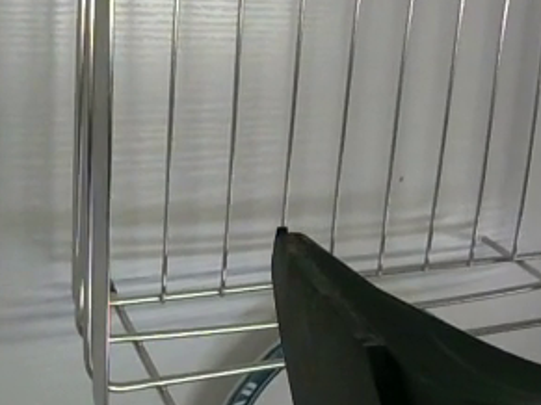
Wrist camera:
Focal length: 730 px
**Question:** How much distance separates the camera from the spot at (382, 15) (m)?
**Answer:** 0.369 metres

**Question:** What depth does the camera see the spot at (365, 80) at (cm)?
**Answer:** 37.4 centimetres

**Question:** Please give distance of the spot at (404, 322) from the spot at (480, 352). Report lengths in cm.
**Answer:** 1.1 centimetres

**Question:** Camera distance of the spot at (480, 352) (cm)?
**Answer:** 8.8 centimetres

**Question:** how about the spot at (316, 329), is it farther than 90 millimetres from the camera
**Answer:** Yes

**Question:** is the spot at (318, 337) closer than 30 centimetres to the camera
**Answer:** Yes

